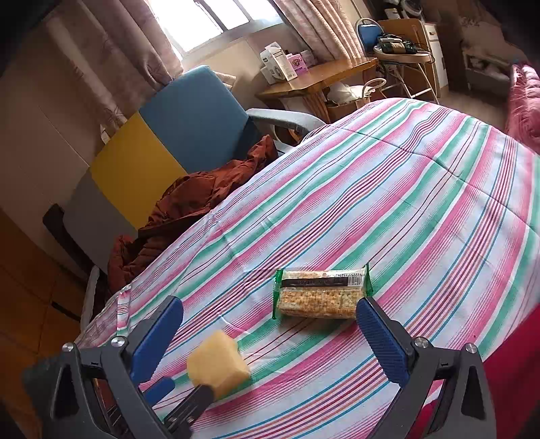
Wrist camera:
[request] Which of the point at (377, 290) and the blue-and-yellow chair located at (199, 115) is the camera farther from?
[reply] blue-and-yellow chair located at (199, 115)
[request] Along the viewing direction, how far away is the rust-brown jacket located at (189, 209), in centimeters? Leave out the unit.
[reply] 51.5
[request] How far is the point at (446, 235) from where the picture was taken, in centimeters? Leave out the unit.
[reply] 17.0
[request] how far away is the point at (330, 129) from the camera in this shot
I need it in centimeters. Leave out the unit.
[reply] 41.0
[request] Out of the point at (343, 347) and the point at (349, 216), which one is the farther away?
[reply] point at (349, 216)
